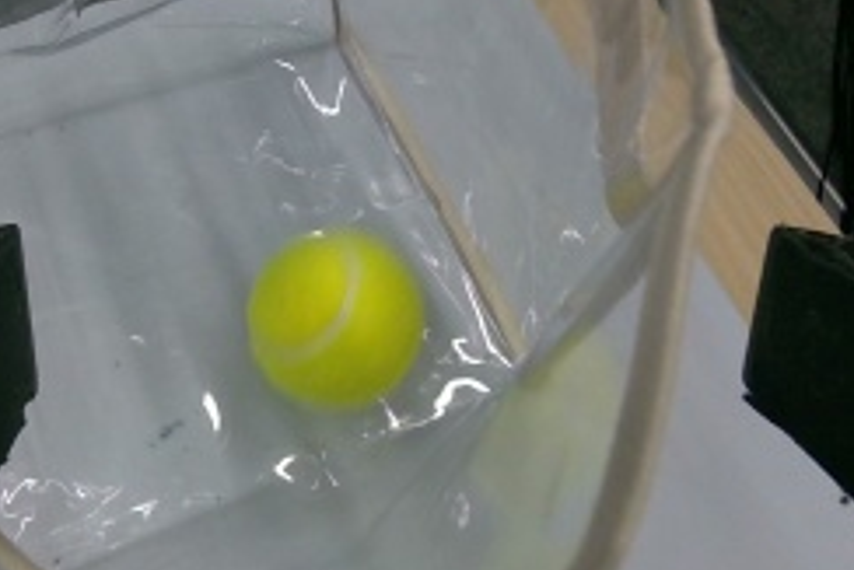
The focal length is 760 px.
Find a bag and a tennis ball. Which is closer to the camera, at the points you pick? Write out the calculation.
Bag: pixel (337, 15), depth ≈ 38.6 cm
Tennis ball: pixel (334, 302), depth ≈ 31.2 cm
Depths: 31.2 < 38.6
Answer: tennis ball
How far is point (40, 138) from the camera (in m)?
0.375
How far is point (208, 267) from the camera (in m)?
0.352
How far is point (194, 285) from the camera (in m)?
0.348
